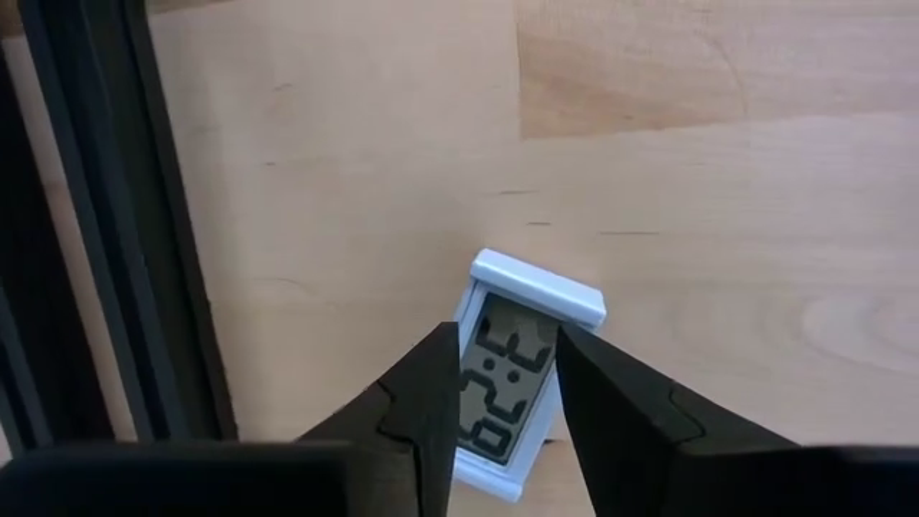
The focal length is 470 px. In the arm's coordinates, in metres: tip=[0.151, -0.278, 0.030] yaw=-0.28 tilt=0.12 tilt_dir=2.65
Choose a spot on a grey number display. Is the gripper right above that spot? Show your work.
Grey number display: pixel (506, 376)
Spot straight below the gripper: (506, 333)
Error right in the picture ≈ 0.000 m
Error up in the picture ≈ -0.011 m
Picture right, in the arm's axes = (cos(yaw), sin(yaw)) = (cos(-0.28), sin(-0.28)) = (0.961, -0.276)
Picture up, in the arm's axes = (-sin(yaw), cos(yaw)) = (0.276, 0.961)
Move = error right * picture right + error up * picture up = 0.000 * (0.961, -0.276) + (-0.011) * (0.276, 0.961) = (-0.003, -0.011) m
Goal = tip + move = (0.151, -0.278) + (-0.003, -0.011) = (0.148, -0.289) m
Length of the move = sqrt((-0.003)^2 + (-0.011)^2) = 0.011 m
Lined up (within 0.02 m)? 0.011 < 0.02, so yes
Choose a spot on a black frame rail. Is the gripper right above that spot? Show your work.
Black frame rail: pixel (99, 216)
Spot straight below the gripper: (506, 333)
Error right in the picture ≈ -0.115 m
Error up in the picture ≈ 0.024 m
Picture right, in the arm's axes = (cos(yaw), sin(yaw)) = (cos(-0.28), sin(-0.28)) = (0.961, -0.276)
Picture up, in the arm's axes = (-sin(yaw), cos(yaw)) = (0.276, 0.961)
Move = error right * picture right + error up * picture up = -0.115 * (0.961, -0.276) + 0.024 * (0.276, 0.961) = (-0.104, 0.055) m
Goal = tip + move = (0.151, -0.278) + (-0.104, 0.055) = (0.047, -0.223) m
Length of the move = sqrt((-0.104)^2 + 0.055^2) = 0.118 m
Lined up (within 0.02 m)? 0.118 >= 0.02, so no
